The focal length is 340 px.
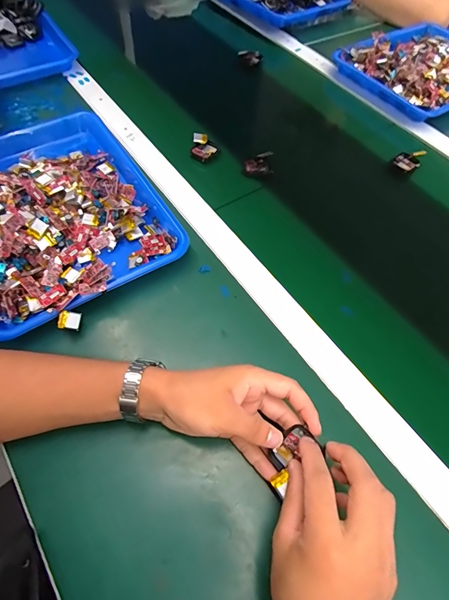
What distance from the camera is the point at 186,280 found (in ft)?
1.400

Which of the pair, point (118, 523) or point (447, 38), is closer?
point (118, 523)

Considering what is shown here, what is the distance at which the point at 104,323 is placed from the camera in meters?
0.391

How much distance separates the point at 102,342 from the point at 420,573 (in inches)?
14.41

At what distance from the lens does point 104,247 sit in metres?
0.430

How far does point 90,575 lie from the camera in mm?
285

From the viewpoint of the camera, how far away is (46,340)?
369 millimetres

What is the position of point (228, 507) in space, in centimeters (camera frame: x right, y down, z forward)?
(0.4, 18.7, 31.1)

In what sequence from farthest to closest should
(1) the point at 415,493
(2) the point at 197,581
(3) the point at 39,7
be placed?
(3) the point at 39,7, (1) the point at 415,493, (2) the point at 197,581

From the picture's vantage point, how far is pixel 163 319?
405 mm

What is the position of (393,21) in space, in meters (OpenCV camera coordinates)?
(0.390, -0.643, 0.795)

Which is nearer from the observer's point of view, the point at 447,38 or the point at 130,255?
the point at 130,255

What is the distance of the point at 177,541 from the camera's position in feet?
0.983

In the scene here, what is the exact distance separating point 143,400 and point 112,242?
220mm

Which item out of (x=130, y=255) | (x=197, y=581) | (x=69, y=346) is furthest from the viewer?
(x=130, y=255)

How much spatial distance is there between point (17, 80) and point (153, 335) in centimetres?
55.1

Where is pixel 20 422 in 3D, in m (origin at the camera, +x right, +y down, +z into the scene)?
(-0.177, 0.106, 0.298)

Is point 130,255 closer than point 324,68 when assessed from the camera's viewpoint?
Yes

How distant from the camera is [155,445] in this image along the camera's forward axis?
33.0 cm

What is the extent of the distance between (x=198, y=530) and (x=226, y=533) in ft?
0.080

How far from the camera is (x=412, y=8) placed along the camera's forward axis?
764mm

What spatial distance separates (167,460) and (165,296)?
0.181 metres

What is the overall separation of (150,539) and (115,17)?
1426 mm
